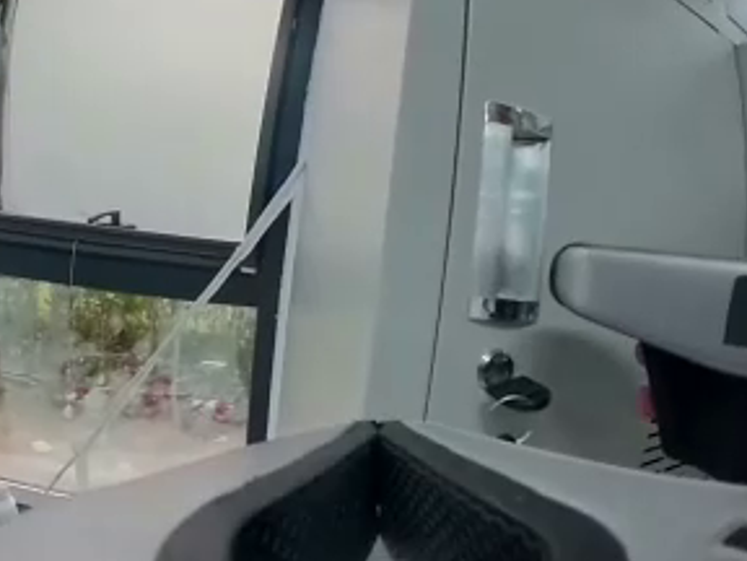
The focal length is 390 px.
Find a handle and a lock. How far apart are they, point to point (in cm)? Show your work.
Handle: at (512, 211), depth ≈ 18.3 cm
Lock: at (512, 393), depth ≈ 16.4 cm
Offset in the image plane ≈ 8.3 cm
Depth offset = 18.3 - 16.4 = 1.9 cm
Straight-line distance = sqrt(offset in the image plane^2 + depth offset^2) = sqrt(8.3^2 + 1.9^2) = 8.5 cm
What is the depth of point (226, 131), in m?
0.939
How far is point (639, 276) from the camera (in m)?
0.102
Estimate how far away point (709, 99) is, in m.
0.240
